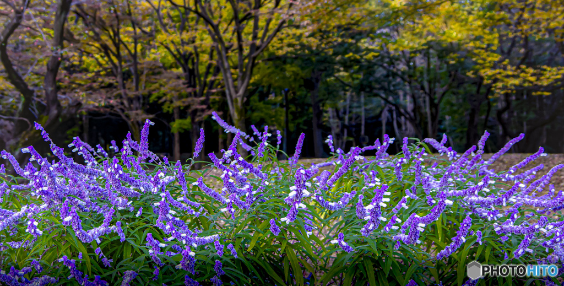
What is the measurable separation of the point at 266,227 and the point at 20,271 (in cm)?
144

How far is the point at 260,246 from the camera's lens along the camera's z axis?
2.60 metres

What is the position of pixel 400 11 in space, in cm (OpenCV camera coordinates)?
(432, -479, 1504)

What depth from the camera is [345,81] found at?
2148 cm

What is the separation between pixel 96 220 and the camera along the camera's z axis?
8.86ft

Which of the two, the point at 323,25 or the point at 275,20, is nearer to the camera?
the point at 323,25

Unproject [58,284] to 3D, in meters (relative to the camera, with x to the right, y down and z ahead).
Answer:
(-1.26, 0.80, 2.32)

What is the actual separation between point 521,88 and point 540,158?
7.41 metres

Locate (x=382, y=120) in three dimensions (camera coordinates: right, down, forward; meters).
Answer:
(6.77, -1.52, 27.73)

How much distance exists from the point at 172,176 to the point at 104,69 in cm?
1775

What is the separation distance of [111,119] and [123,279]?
26428 millimetres

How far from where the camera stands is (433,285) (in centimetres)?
284

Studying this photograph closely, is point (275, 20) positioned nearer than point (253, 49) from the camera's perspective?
No

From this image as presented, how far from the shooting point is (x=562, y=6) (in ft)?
50.1

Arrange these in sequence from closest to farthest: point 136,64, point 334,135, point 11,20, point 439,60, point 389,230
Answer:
point 389,230 < point 11,20 < point 136,64 < point 439,60 < point 334,135

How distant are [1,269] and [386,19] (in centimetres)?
1476

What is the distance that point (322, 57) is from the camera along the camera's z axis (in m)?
17.7

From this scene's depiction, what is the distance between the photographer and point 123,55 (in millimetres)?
19344

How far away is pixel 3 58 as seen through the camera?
1248 centimetres

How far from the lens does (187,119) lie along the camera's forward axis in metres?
19.6

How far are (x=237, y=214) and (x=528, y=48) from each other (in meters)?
20.4

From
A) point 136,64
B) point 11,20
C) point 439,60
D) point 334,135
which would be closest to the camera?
point 11,20

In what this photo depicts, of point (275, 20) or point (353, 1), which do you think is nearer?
point (353, 1)
